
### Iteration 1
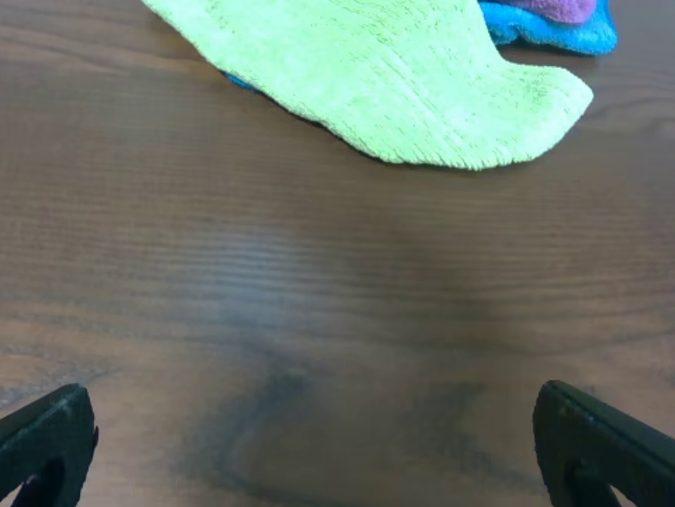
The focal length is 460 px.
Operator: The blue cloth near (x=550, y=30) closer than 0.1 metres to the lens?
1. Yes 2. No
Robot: 2
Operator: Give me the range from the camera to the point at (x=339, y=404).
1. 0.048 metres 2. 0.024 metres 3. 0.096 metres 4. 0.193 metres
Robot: 4
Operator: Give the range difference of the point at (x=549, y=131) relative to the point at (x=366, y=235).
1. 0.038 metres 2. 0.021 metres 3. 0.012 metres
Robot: 1

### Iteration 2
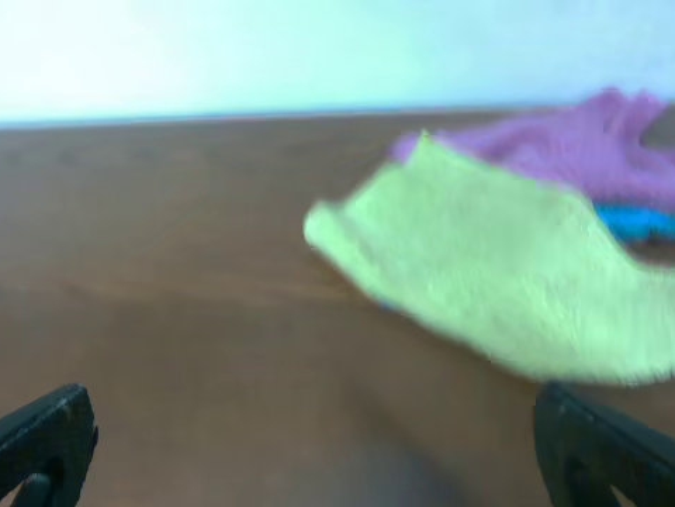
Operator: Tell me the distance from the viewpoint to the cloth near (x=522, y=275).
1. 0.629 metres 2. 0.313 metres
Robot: 2
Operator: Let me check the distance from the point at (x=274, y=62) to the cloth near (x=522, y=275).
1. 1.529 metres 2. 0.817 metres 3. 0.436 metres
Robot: 3
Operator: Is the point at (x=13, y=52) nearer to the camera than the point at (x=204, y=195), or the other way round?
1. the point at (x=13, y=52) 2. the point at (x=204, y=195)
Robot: 2
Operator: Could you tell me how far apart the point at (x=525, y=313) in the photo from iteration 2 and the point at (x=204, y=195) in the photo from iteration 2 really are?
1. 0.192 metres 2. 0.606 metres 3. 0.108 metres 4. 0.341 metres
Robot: 4
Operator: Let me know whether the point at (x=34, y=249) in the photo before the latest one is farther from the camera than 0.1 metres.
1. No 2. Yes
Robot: 2
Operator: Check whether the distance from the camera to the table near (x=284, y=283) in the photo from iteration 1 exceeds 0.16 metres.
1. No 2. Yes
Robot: 2
